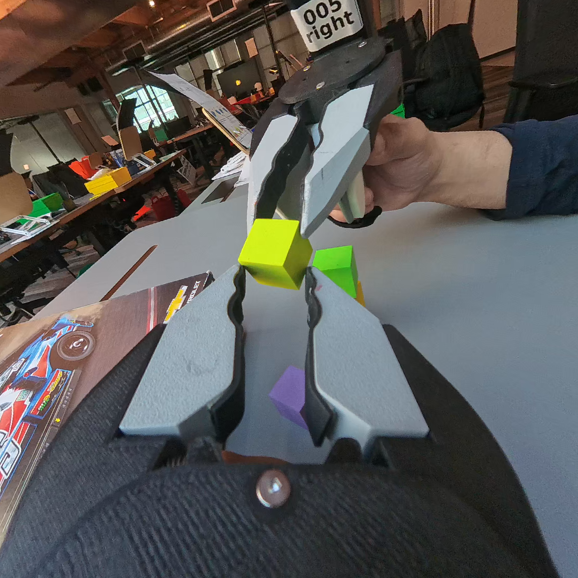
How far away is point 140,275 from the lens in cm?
46.4

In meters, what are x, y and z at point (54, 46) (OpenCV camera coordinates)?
(-3.732, -3.828, 4.288)

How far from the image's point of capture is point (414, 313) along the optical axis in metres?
0.223

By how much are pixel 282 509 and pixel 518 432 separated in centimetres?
15.5

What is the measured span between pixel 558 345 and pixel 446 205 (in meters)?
0.208

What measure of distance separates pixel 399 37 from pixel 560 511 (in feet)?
8.603

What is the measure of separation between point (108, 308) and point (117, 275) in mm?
318

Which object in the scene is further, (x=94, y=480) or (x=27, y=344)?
(x=27, y=344)

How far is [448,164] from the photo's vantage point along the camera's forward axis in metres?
0.238

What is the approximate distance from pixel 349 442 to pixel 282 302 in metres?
0.227

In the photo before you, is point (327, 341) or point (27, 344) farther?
point (27, 344)

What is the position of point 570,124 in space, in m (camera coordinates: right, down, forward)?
(0.226, -0.133, 0.240)

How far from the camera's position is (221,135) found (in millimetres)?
4610

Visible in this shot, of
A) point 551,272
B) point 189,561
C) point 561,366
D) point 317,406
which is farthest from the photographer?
point 551,272

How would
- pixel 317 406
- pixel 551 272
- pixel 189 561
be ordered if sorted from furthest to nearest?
pixel 551 272 > pixel 317 406 > pixel 189 561

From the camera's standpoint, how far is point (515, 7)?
14.455 ft

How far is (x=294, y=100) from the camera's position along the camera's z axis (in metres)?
0.190

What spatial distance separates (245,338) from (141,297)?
0.097 m

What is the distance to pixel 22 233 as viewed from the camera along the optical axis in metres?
1.363

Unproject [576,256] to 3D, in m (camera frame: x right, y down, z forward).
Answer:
(0.213, -0.024, 0.219)

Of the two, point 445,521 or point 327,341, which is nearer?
point 445,521

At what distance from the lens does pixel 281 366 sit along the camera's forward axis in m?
0.221

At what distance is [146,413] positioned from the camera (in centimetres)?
6.4
